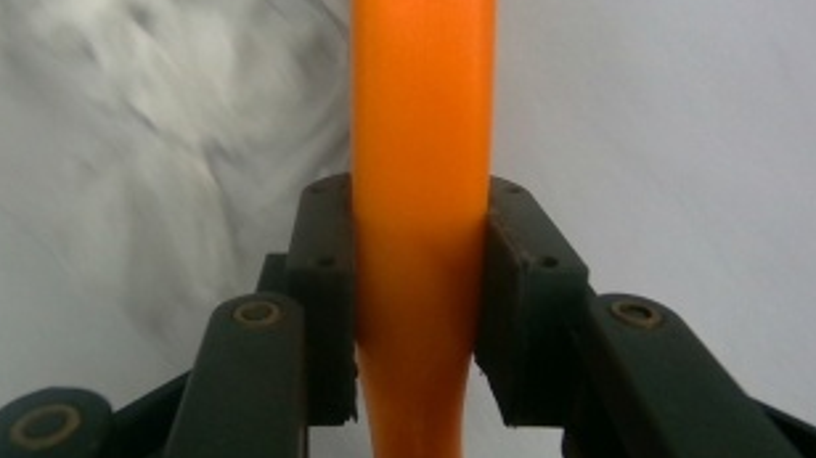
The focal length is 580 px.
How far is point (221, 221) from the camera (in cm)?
15.8
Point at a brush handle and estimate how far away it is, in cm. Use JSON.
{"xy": [422, 138], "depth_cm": 8.7}
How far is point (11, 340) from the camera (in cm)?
15.7
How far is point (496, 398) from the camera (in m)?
0.084
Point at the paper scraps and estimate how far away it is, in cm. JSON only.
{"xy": [144, 43], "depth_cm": 15.7}
